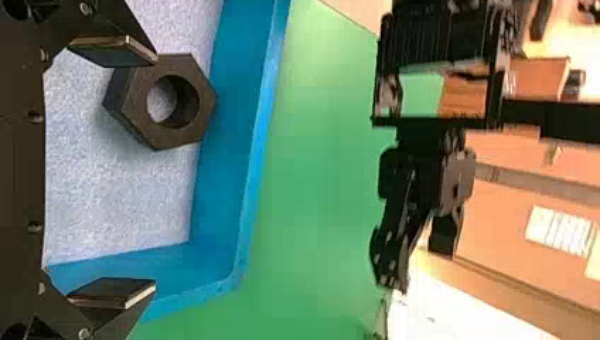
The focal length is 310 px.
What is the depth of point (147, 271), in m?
0.314
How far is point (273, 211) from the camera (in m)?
0.504
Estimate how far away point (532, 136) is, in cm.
200.9
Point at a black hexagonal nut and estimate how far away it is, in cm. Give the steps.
Position in the image: (180, 131)
Edge pixels: (117, 118), (211, 88)
Size in the image = sqrt((211 - 117)^2 + (118 - 88)^2) = 99 px
Actual size: about 9.6 cm
Depth = focal length * actual size / size in the image = 310 * 9.6 / 99 = 30.1 cm
